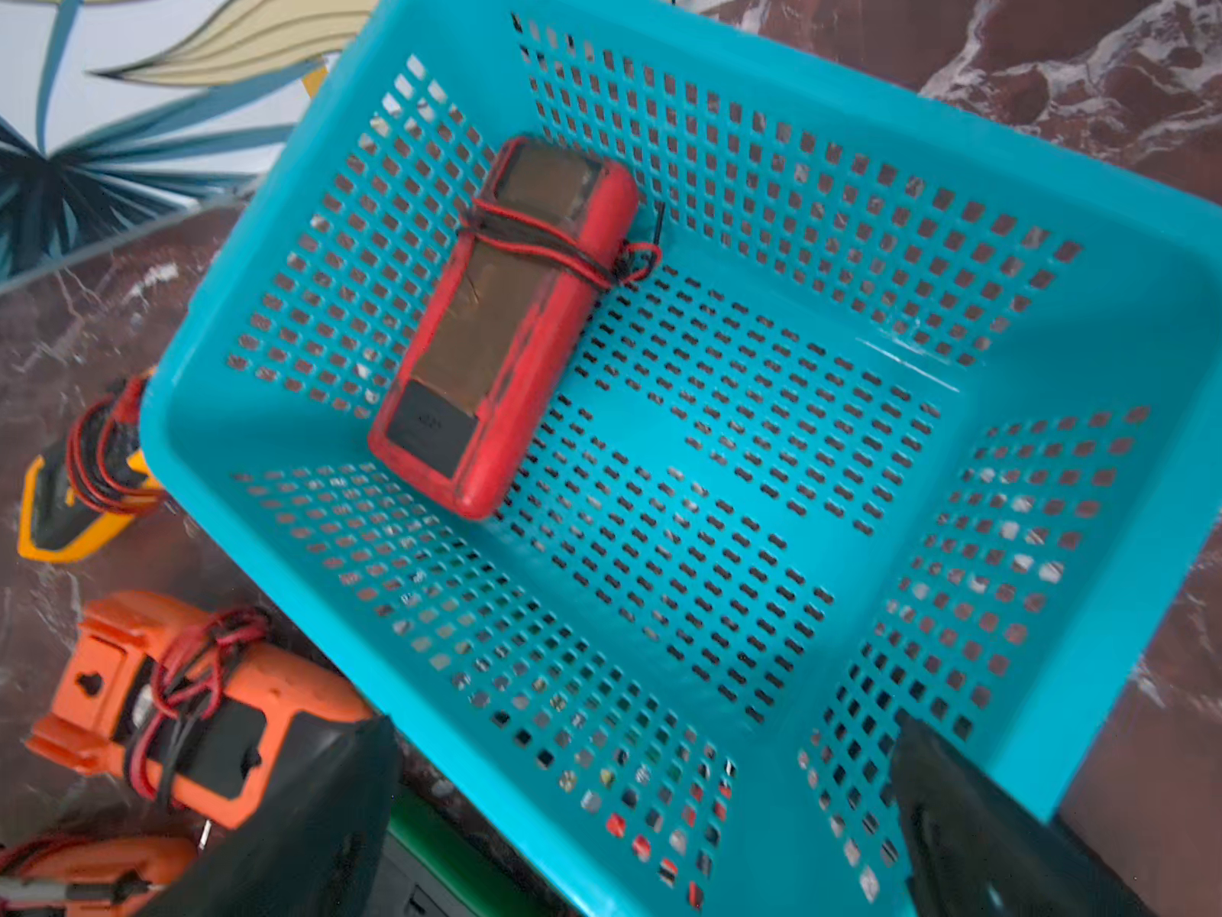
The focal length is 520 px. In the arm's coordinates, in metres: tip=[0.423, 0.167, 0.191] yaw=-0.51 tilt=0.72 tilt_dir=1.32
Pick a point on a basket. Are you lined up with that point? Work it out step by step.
Basket: pixel (1184, 261)
Going straight down, the gripper lands at: (712, 642)
Error right in the image ≈ 0.150 m
Error up in the image ≈ 0.113 m
Image right, in the arm's axes = (cos(yaw), sin(yaw)) = (cos(-0.51), sin(-0.51)) = (0.873, -0.488)
Image up, in the arm's axes = (-sin(yaw), cos(yaw)) = (0.488, 0.873)
Move = error right × image right + error up × image up = 0.150 × (0.873, -0.488) + 0.113 × (0.488, 0.873) = (0.186, 0.025) m
Target = tip + move = (0.423, 0.167) + (0.186, 0.025) = (0.609, 0.192) m
Length of the move = √(0.186² + 0.025²) = 0.188 m
Lined up (within 0.02 m)? 0.188 ≥ 0.02, so no
